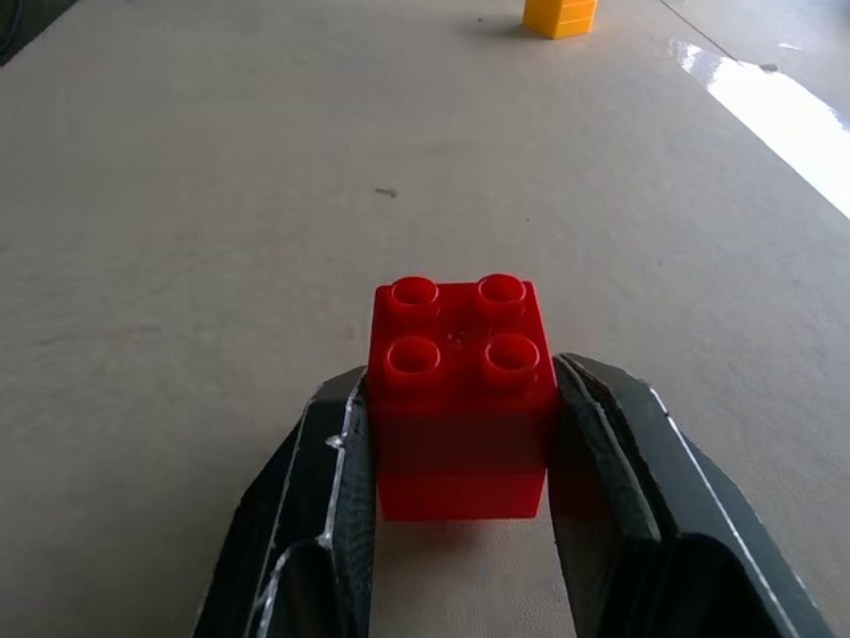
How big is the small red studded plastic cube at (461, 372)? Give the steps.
Physical span: about 4.5 cm
Edge pixels: (459, 283), (466, 519)
Span in the image = sqrt((466 - 459)^2 + (519 - 283)^2) = 236 px
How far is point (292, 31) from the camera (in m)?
0.300
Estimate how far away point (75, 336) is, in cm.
14.3
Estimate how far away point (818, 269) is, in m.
0.173
